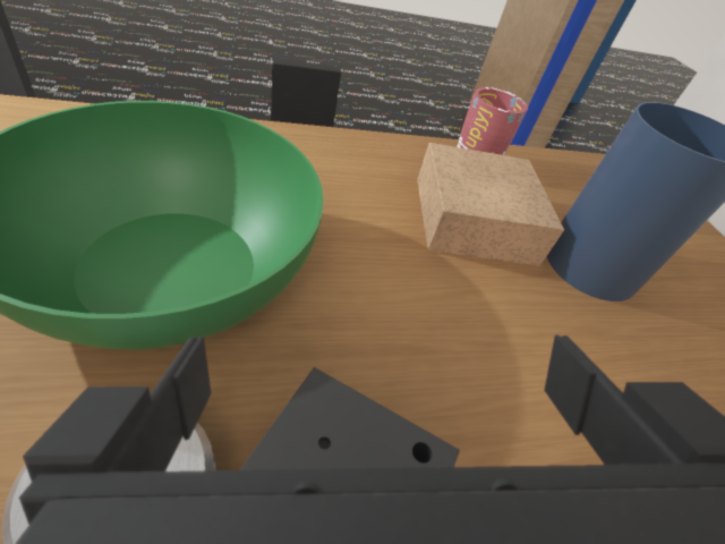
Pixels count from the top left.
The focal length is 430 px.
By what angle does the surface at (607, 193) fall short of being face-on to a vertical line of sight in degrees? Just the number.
90
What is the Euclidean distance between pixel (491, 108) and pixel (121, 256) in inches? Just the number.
15.0
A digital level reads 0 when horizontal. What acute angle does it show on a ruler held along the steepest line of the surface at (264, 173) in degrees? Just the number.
64
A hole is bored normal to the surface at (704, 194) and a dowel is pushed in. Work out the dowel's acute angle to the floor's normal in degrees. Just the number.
90
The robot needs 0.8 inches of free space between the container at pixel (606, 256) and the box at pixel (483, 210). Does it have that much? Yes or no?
no
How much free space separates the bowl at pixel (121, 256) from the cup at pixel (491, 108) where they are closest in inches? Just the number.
9.2
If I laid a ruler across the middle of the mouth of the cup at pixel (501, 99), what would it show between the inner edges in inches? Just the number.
2.1
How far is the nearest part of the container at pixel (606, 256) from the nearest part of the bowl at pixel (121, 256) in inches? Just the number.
9.2
